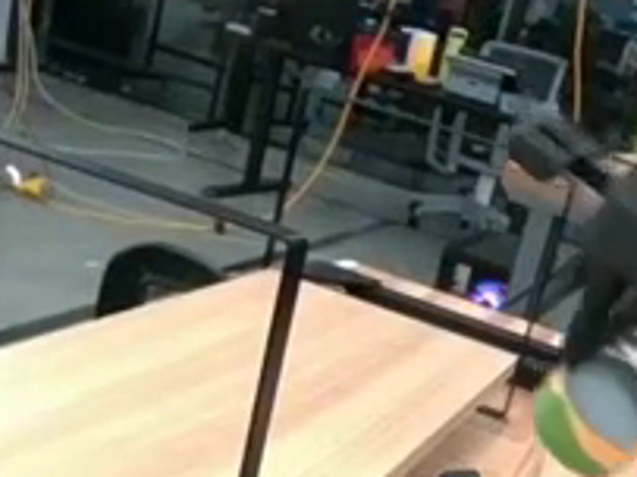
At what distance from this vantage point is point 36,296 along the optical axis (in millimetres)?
2744

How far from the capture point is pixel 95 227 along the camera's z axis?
3.464 m

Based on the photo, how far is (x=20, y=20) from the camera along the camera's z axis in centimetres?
388.3

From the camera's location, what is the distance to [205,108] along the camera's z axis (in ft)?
13.072

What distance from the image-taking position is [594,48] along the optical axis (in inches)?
137.95

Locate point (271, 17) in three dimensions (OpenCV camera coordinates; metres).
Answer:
(-0.144, -0.753, 3.648)

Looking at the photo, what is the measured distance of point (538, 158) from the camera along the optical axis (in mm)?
492

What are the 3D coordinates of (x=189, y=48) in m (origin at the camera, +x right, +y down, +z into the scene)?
(-0.458, -0.696, 3.980)

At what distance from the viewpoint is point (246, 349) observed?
586 millimetres

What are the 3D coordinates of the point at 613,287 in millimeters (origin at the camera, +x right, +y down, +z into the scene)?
(146, 24, 489)

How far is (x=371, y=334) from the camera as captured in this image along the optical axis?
26.27 inches

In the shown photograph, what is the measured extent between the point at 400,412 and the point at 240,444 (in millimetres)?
112

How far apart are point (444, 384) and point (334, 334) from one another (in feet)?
0.276

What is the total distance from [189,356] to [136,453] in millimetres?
125

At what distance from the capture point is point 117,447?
0.442 meters

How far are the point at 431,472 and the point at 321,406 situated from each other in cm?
9.8

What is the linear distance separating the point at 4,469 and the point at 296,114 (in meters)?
3.291
